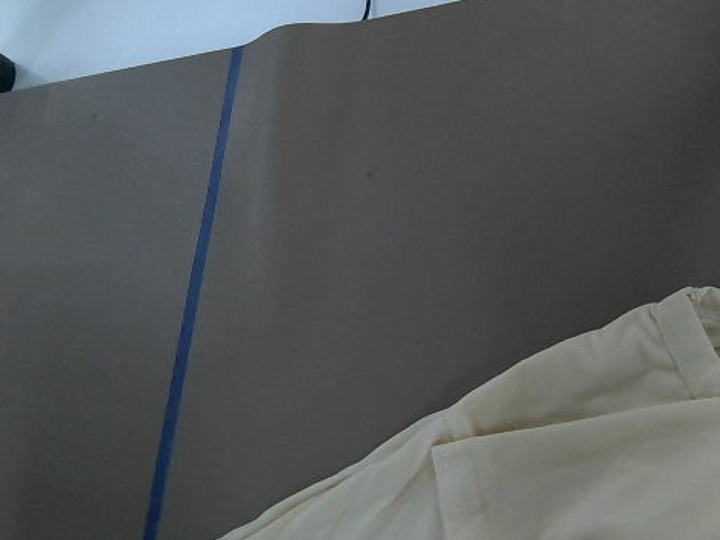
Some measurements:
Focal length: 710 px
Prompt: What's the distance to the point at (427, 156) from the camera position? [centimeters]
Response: ~42.0 centimeters.

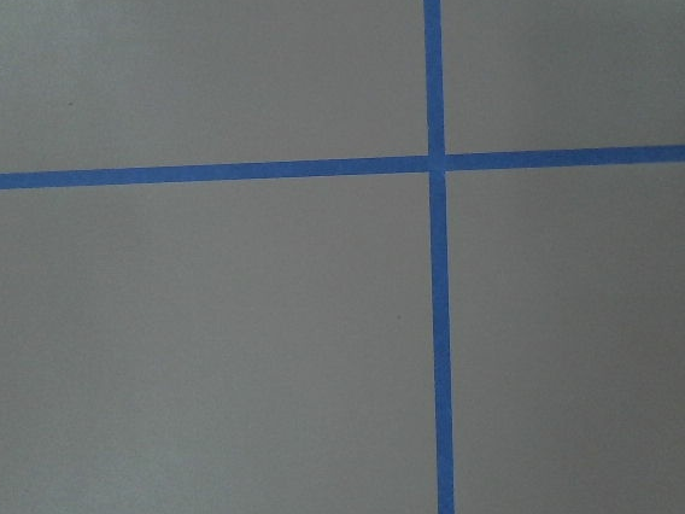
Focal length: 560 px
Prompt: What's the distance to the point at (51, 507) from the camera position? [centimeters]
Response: ~35.1 centimeters.

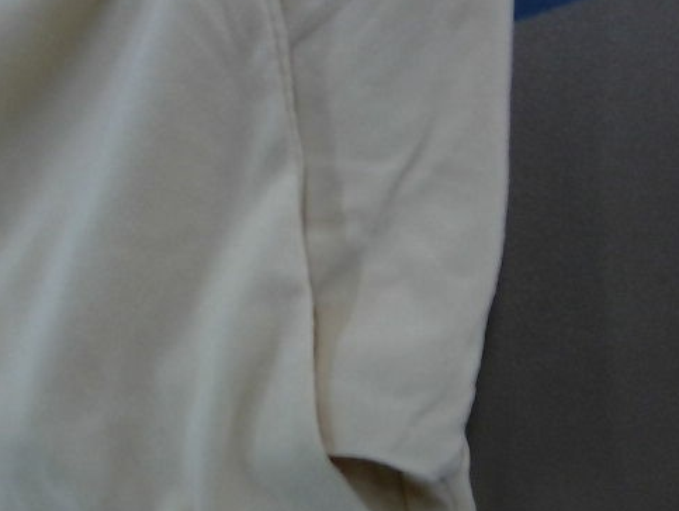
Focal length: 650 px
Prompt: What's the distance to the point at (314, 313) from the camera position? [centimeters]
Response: ~14.9 centimeters.

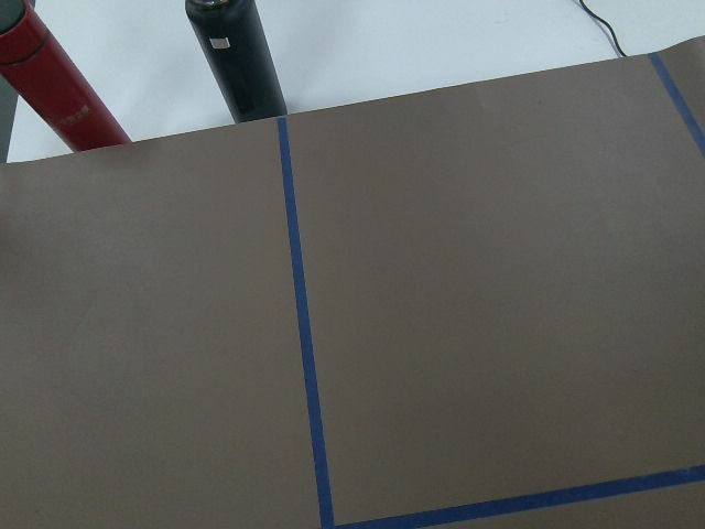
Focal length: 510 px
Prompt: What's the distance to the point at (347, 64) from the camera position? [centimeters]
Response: ~61.2 centimeters.

